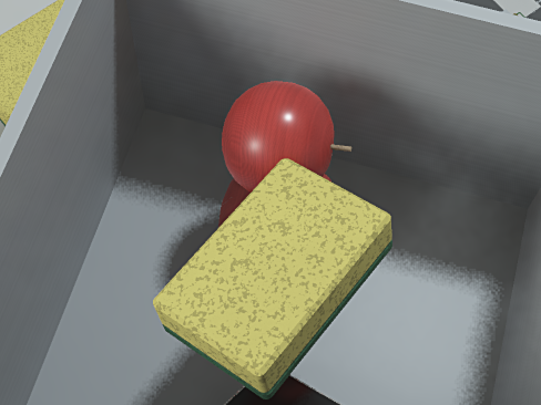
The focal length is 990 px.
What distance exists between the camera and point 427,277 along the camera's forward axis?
579 millimetres

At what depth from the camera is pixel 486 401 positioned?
54.8 cm

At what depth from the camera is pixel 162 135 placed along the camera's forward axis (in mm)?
616

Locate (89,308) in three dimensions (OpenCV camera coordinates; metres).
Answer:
(-0.104, 0.061, 0.566)

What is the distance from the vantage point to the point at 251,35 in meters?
0.519

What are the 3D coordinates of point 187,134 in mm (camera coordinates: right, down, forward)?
(-52, -43, 616)

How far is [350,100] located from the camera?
54.7cm

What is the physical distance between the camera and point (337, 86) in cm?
53.9

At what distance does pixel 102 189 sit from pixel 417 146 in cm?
18.5

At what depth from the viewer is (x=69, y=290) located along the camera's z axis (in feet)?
1.850

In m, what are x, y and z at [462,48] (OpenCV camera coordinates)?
(0.093, -0.075, 0.478)

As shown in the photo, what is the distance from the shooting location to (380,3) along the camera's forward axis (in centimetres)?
46.5

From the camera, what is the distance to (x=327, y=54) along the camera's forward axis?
515mm
